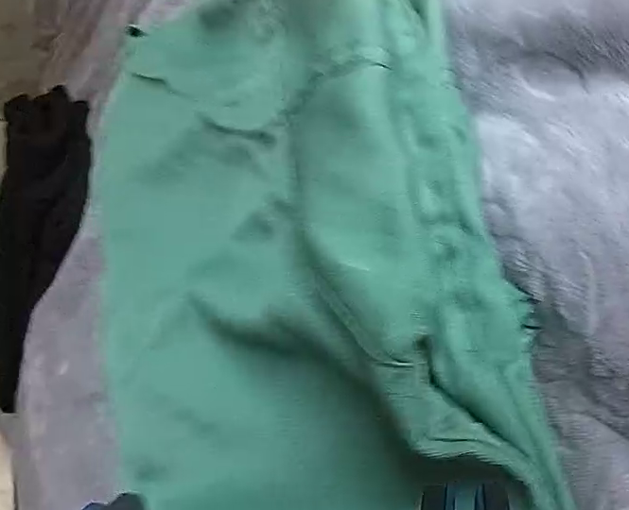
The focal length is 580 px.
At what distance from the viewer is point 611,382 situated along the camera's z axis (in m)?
0.130

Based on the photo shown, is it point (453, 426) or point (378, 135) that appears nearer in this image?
point (453, 426)

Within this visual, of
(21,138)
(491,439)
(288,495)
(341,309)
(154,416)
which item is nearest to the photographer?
(491,439)

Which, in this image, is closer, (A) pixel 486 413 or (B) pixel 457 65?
(A) pixel 486 413

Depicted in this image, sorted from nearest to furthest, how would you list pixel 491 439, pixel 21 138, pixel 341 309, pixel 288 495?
1. pixel 491 439
2. pixel 341 309
3. pixel 288 495
4. pixel 21 138

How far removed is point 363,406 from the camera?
17.8cm

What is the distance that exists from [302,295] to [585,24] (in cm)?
12.5

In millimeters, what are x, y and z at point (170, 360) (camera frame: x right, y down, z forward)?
(-67, 45, 258)

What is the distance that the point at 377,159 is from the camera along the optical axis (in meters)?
0.170

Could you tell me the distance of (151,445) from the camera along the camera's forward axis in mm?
263

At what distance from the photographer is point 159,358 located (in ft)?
0.870

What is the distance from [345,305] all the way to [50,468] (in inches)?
23.42

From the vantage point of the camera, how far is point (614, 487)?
0.122 m

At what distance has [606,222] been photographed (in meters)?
0.139

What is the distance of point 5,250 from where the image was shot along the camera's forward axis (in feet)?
2.333

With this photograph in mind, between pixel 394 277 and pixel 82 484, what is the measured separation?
1.620ft

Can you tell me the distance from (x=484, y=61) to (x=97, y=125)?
0.641m

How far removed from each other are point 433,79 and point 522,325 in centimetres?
8.8

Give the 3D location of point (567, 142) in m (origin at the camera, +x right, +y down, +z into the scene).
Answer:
(0.071, -0.035, 0.156)

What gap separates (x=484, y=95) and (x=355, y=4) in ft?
0.185

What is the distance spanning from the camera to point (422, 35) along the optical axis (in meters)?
0.198

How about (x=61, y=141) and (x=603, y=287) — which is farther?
(x=61, y=141)

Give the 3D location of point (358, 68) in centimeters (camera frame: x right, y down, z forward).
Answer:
(1.2, -6.0, 18.2)
